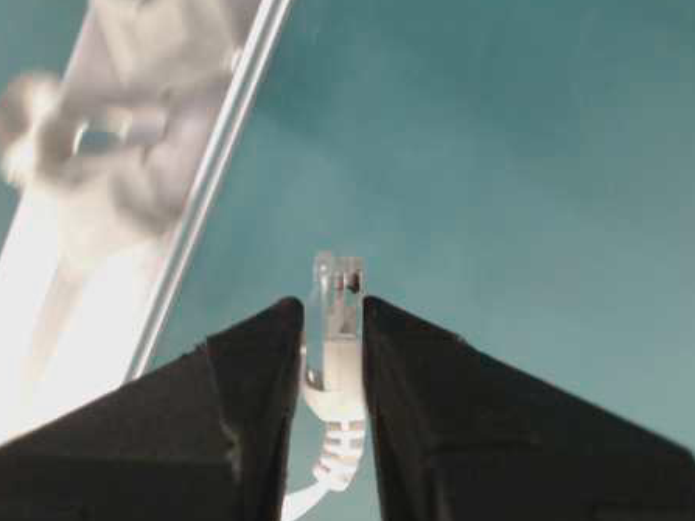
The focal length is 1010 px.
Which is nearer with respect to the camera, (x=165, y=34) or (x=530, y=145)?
(x=165, y=34)

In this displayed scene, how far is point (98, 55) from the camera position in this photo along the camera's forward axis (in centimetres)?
17.4

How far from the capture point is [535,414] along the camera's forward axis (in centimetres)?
9.5

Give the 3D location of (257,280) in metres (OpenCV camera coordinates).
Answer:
(-0.020, 0.004, 0.218)

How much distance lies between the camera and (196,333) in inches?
8.71

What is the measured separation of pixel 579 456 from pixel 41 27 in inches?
6.48

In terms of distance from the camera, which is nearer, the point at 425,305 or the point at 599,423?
the point at 599,423

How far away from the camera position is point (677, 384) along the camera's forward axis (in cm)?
21.7

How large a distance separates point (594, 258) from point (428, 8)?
63 mm

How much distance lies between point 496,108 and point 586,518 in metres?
0.14

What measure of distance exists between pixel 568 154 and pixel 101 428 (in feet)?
0.48

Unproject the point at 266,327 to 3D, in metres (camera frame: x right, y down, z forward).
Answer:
(-0.010, 0.009, 0.129)

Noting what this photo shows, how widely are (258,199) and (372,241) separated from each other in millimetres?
26

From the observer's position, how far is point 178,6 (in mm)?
169

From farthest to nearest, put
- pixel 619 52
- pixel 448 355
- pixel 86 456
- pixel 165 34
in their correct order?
pixel 619 52, pixel 165 34, pixel 448 355, pixel 86 456

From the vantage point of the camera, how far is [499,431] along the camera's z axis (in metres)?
0.09

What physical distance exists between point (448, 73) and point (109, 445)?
143 millimetres

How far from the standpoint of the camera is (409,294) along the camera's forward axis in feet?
0.71

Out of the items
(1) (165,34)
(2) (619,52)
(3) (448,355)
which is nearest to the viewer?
(3) (448,355)

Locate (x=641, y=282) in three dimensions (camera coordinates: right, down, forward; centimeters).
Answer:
(6.2, 0.5, 21.4)

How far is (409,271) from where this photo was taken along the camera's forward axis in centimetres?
21.7

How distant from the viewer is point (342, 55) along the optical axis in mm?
210

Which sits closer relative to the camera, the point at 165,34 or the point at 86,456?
the point at 86,456
